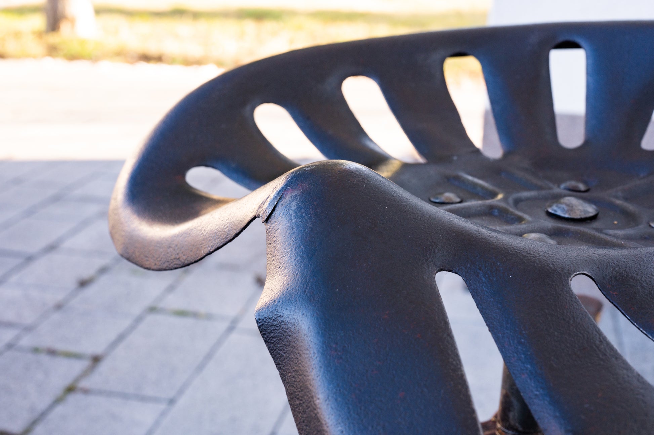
What depth would a depth sensor at the camera report for the round metal stud at [573, 209]?
Answer: 67.5 cm
depth of the gray paving stone at [156, 356]
Answer: 122.9 cm
Depth comparison between the surface at [445, 123] and the surface at [513, 279]: which is farther?
Answer: the surface at [445, 123]
Let me know the depth of the surface at [428, 133].
Answer: 77.0 cm
